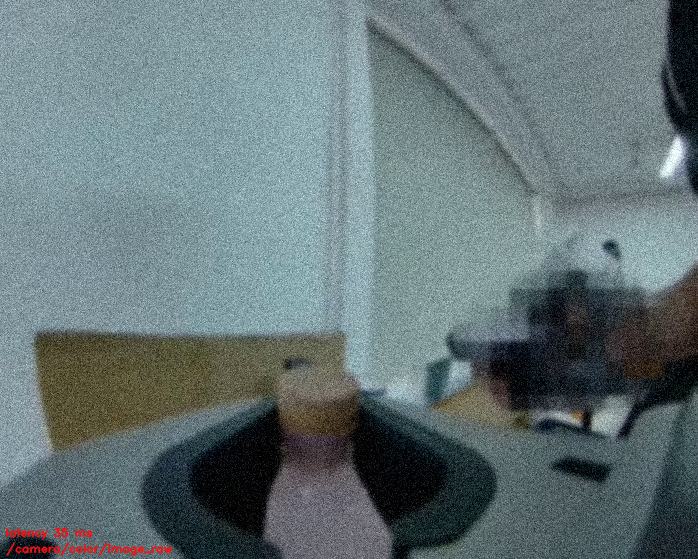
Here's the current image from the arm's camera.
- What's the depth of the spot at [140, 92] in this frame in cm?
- It's about 29.5cm away.
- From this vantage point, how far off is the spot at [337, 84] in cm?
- I'd estimate 60.7cm.
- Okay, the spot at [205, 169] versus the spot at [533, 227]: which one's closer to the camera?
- Closer: the spot at [205, 169]
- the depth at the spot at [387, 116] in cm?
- It's roughly 102.0cm from the lens.
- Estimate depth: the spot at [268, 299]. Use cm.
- Maybe 47.5cm.
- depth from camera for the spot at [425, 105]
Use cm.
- 126.1cm or so.
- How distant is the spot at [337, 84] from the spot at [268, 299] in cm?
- Approximately 65.9cm.
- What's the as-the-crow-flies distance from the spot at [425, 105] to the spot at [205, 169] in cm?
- Close to 142.7cm.
